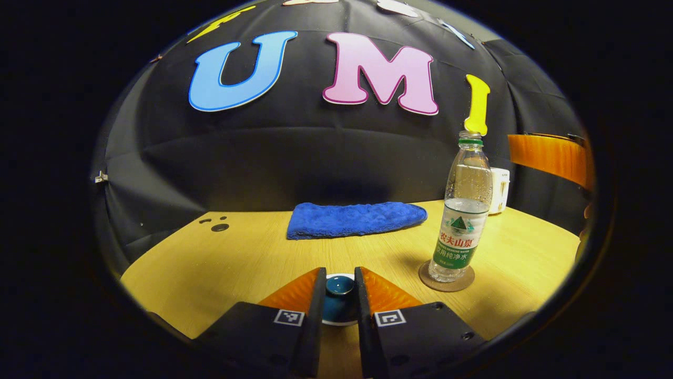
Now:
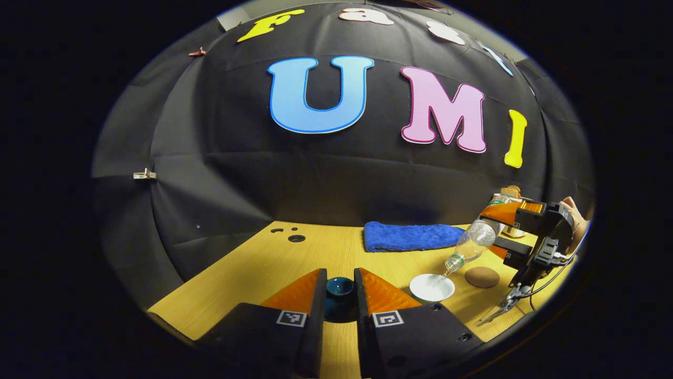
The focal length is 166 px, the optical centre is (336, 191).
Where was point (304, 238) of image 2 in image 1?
[227, 226]
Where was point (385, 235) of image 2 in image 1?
[315, 218]
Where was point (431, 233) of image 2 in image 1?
[376, 213]
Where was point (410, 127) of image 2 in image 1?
[333, 88]
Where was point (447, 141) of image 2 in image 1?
[384, 101]
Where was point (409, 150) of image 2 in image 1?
[336, 114]
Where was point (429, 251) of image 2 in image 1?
[371, 236]
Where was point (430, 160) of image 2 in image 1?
[364, 124]
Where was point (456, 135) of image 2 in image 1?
[396, 95]
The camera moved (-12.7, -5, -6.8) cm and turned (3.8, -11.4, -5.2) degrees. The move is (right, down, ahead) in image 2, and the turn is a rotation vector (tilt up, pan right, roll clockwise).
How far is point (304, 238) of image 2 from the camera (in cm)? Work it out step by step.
Match in image 1: (227, 226)
Lens distortion: too large to triangulate
Depth by eye ~ 49.2 cm
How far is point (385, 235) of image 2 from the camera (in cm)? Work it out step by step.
Match in image 1: (315, 218)
Lens distortion: too large to triangulate
Depth by eye ~ 47.5 cm
